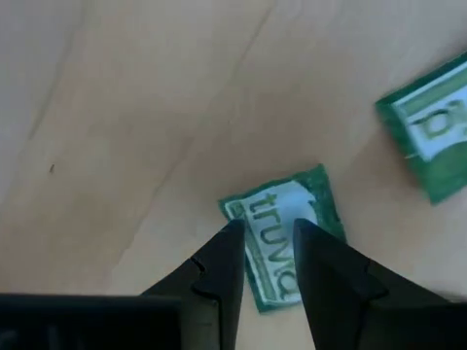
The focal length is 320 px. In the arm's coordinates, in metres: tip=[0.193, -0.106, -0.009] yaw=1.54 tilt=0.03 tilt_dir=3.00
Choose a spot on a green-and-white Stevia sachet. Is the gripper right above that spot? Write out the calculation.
Green-and-white Stevia sachet: pixel (459, 118)
Where the gripper would land: (257, 221)
Offset right in the picture ≈ 0.067 m
Offset up in the picture ≈ 0.039 m
Picture right, in the arm's axes = (cos(yaw), sin(yaw)) = (cos(1.54), sin(1.54)) = (0.031, 1.000)
Picture up, in the arm's axes = (-sin(yaw), cos(yaw)) = (-1.000, 0.031)
Move = offset right * picture right + offset up * picture up = 0.067 * (0.031, 1.000) + 0.039 * (-1.000, 0.031) = (-0.037, 0.068) m
Target = tip + move = (0.193, -0.106) + (-0.037, 0.068) = (0.156, -0.038) m
Length of the move = sqrt((-0.037)^2 + 0.068^2) = 0.077 m
Lined up (within 0.02 m)? 0.077 >= 0.02, so no
